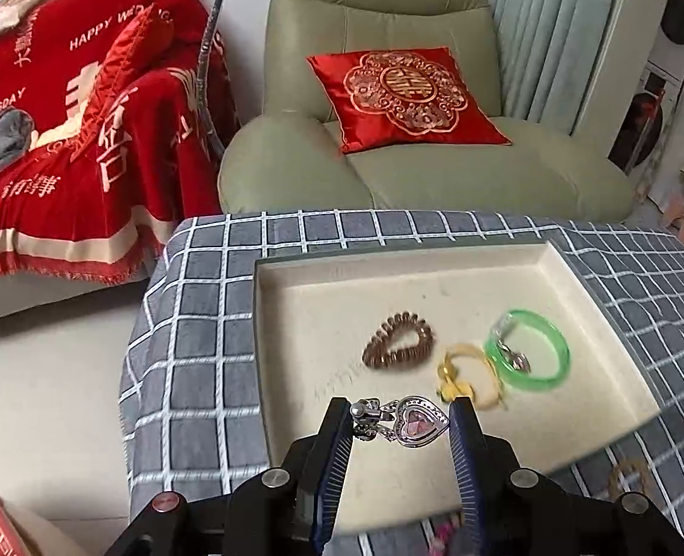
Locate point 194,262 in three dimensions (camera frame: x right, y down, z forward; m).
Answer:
(-0.140, -0.017, 0.331)

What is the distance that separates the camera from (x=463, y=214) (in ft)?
1.360

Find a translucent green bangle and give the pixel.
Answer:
(528, 350)

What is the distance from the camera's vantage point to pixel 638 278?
353 millimetres

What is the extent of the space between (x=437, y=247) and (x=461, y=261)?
0.108 feet

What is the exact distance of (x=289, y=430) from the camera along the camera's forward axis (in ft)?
0.731

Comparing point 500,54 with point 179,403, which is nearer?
point 179,403

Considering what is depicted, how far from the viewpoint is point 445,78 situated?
2.799 feet

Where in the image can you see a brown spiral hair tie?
(398, 339)

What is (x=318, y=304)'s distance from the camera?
0.995 feet

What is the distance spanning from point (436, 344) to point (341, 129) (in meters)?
0.683

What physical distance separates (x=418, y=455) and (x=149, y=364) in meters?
0.207

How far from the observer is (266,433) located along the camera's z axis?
19.1cm

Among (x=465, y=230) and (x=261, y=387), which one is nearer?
(x=261, y=387)

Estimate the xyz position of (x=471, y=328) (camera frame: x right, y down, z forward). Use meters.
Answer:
(0.106, 0.041, 0.289)

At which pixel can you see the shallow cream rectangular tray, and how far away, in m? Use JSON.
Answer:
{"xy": [302, 287], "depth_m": 0.317}

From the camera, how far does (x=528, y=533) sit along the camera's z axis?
5.1 centimetres

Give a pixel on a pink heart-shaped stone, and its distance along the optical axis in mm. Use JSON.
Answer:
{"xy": [413, 423], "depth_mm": 120}

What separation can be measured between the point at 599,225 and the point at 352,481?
0.478 meters

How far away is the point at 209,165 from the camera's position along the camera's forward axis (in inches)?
28.05
